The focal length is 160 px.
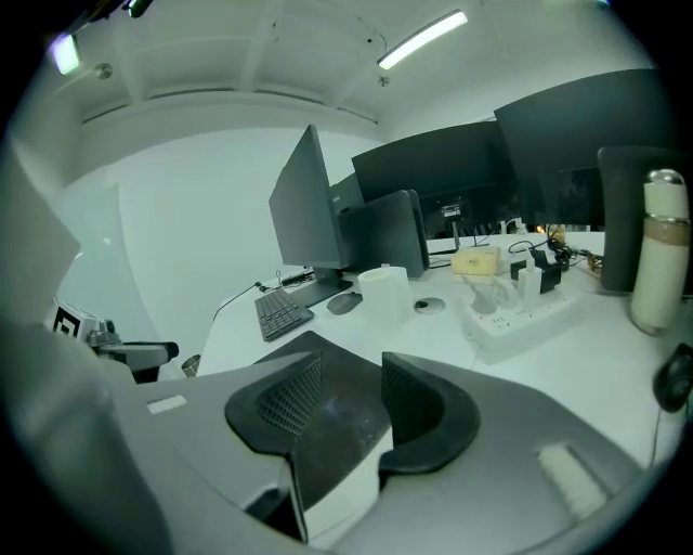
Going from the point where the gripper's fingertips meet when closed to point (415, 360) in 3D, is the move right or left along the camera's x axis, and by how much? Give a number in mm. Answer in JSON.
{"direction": "right", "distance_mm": 49}

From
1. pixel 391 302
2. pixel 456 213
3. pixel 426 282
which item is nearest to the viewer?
pixel 391 302

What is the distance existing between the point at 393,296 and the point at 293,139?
2568 mm

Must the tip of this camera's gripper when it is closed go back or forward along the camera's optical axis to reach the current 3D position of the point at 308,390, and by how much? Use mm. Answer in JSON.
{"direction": "back", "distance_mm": 19}

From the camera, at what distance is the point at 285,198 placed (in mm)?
493

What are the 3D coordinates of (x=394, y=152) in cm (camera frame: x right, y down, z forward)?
(16.7, -43.4, 48.8)

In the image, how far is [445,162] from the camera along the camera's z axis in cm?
43.6

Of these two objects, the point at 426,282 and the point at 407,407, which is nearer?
the point at 407,407

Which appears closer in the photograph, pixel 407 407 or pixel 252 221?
pixel 407 407

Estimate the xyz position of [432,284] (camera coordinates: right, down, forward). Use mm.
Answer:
(223, 27, 399)

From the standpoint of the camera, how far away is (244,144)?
144.4 centimetres

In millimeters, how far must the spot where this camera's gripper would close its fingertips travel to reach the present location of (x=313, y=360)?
18

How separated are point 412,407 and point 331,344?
8.84 inches

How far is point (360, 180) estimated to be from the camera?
0.578 m

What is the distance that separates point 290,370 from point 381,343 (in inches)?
8.18

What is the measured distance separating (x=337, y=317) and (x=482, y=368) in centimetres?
29.9

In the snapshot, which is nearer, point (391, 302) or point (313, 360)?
point (313, 360)

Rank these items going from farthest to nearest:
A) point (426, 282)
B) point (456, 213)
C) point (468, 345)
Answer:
point (456, 213)
point (426, 282)
point (468, 345)

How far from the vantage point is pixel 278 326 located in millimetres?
366

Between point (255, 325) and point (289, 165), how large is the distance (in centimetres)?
47.6

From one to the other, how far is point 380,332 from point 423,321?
0.268 feet

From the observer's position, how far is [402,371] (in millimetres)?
83

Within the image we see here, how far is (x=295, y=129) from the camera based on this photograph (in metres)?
1.809

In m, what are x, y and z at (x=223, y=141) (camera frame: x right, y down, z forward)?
(-1.442, -1.547, 1.299)

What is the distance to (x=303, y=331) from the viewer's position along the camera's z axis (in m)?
0.352

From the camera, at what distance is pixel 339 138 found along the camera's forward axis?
7.437 ft

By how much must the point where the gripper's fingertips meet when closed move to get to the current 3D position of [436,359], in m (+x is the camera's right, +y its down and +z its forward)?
(0.127, 0.061, 0.082)
